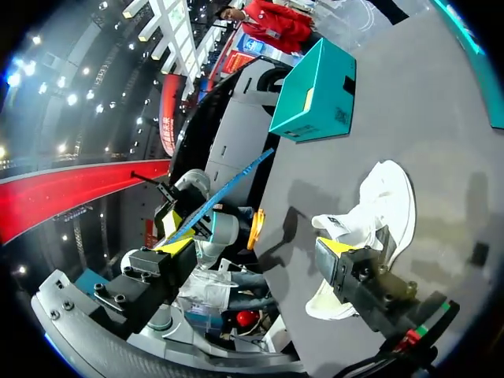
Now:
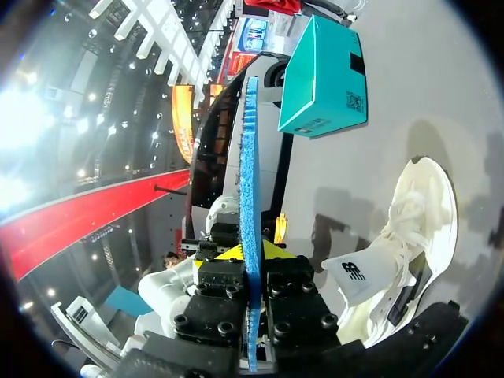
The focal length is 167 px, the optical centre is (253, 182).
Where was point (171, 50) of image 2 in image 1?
[172, 38]
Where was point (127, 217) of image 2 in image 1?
[100, 201]
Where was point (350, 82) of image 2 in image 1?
[341, 100]
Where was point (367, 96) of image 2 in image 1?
[352, 113]
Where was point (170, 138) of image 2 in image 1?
[153, 126]
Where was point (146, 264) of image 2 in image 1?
[113, 251]
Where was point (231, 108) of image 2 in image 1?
[218, 105]
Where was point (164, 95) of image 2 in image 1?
[155, 82]
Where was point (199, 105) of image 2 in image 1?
[187, 97]
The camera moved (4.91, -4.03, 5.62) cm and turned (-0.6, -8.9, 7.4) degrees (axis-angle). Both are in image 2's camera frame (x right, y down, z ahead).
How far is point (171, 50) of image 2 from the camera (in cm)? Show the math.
Match in image 1: (172, 38)
Lens distortion: too large to triangulate
Estimated depth ~ 449.0 cm
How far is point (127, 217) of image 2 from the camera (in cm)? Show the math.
Match in image 1: (100, 201)
Lens distortion: too large to triangulate
Estimated depth ~ 466.3 cm
